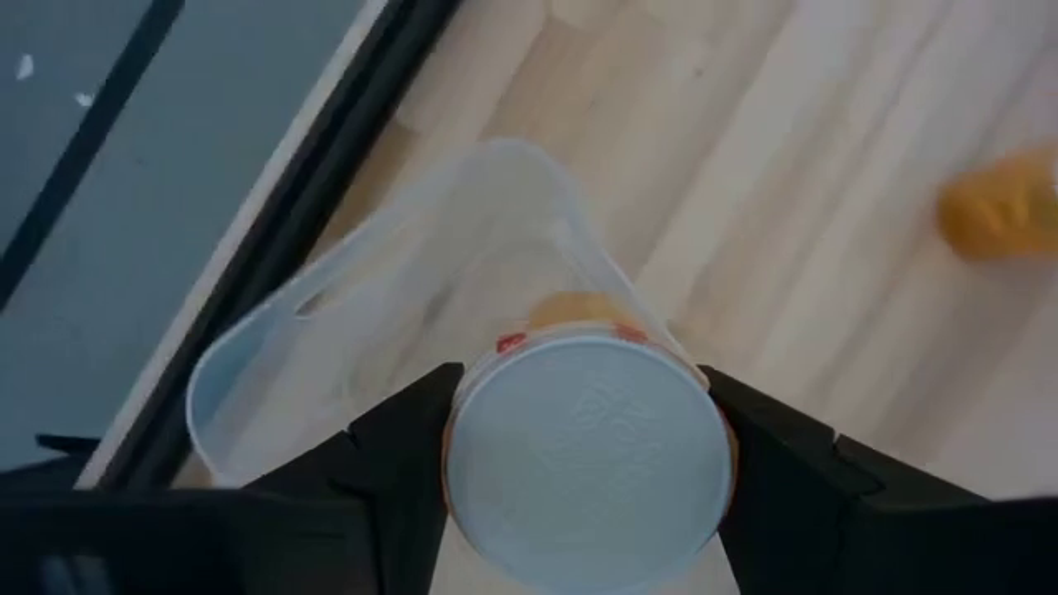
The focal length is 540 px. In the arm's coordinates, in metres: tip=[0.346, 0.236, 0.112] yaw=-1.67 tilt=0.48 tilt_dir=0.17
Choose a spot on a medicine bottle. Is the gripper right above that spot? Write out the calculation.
Medicine bottle: pixel (589, 455)
Going straight down, the gripper lands at: (582, 395)
Error right in the picture ~ 0.002 m
Error up in the picture ~ -0.007 m
Picture right, in the arm's axes = (cos(yaw), sin(yaw)) = (cos(-1.67), sin(-1.67)) = (-0.099, -0.995)
Picture up, in the arm's axes = (-sin(yaw), cos(yaw)) = (0.995, -0.099)
Move = error right * picture right + error up * picture up = 0.002 * (-0.099, -0.995) + (-0.007) * (0.995, -0.099) = (-0.007, -0.001) m
New position = tip + move = (0.346, 0.236) + (-0.007, -0.001) = (0.339, 0.235) m
Length of the move = sqrt((-0.007)**2 + (-0.001)**2) = 0.007 m
Lined up (within 0.02 m)? 0.007 < 0.02, so yes
